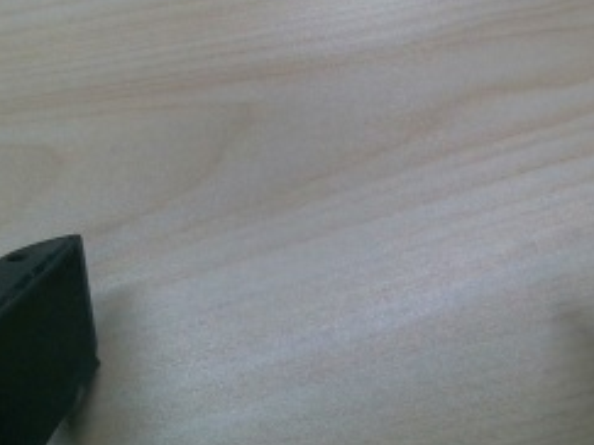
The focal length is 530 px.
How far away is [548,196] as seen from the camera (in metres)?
0.140

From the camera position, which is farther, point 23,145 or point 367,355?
point 23,145

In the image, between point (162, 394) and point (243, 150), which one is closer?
point (162, 394)

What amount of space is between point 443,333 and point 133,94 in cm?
10.6

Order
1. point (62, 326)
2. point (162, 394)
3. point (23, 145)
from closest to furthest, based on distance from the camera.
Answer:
point (62, 326) < point (162, 394) < point (23, 145)

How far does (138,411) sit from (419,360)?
0.064 m

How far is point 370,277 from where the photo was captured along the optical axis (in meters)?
0.129

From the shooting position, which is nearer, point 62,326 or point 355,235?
point 62,326

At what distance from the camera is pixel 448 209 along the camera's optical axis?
0.452ft

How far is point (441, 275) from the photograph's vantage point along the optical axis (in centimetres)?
13.0

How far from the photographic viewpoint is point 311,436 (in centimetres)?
11.4

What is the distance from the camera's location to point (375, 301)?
0.127 m

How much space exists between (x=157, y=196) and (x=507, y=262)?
0.090 meters

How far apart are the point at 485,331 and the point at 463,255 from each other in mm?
19

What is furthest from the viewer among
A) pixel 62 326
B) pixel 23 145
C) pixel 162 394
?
pixel 23 145

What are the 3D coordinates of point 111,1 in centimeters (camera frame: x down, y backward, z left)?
(-6.9, -16.5, 5.8)

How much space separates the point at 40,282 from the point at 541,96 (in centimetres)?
14.1

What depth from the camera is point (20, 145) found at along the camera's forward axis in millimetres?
143

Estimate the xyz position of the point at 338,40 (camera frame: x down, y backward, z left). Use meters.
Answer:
(-0.055, -0.161, -0.013)

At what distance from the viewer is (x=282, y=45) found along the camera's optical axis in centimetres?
15.9

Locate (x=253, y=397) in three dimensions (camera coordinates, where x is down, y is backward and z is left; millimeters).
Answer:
(39, -117, 10)

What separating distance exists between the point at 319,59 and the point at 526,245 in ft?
0.257

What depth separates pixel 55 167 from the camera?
0.140 m
